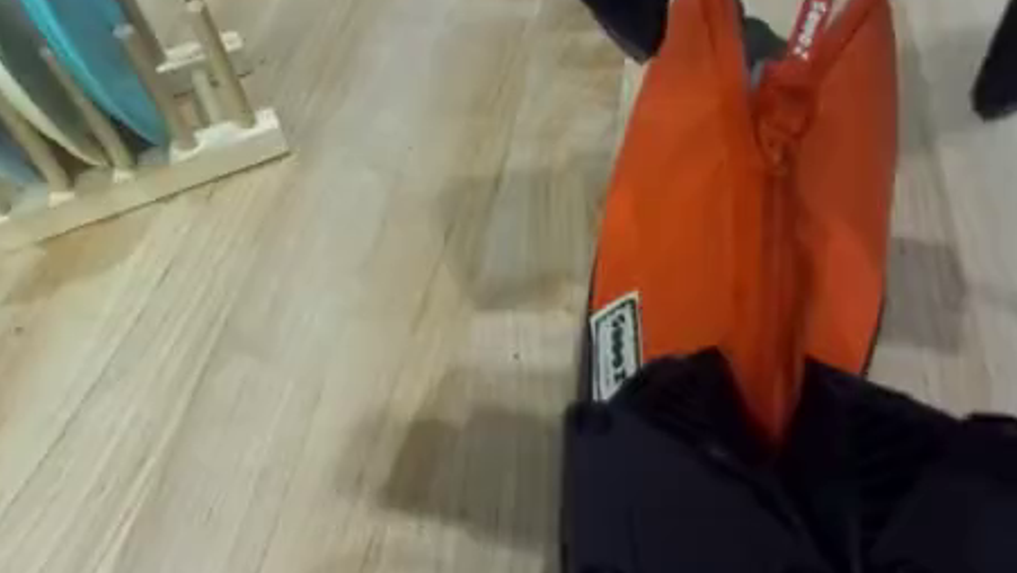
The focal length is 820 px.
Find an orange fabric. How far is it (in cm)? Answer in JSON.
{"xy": [749, 195], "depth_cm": 20.3}
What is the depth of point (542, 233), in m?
0.327
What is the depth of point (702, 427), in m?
0.164
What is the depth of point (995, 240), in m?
0.317
